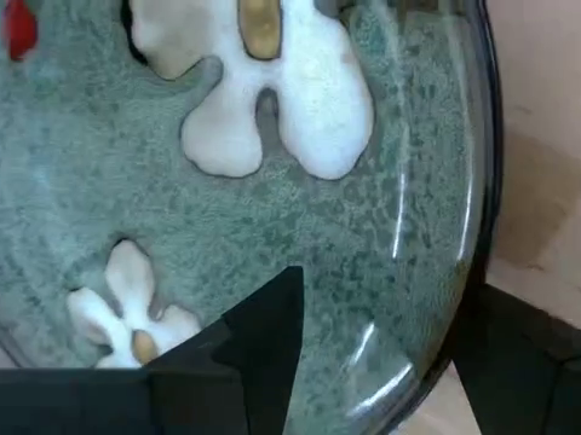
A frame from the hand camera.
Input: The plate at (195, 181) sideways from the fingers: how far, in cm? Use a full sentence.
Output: The sideways correction needed to align the end effector with the plate at (195, 181) is 5.7 cm to the left.
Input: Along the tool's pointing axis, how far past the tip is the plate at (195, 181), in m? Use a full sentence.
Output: The plate at (195, 181) lies ahead of the gripper tips, along the gripper axis, by 0.029 m.
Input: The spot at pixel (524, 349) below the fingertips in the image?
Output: Yes.
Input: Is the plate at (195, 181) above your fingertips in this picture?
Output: Yes.
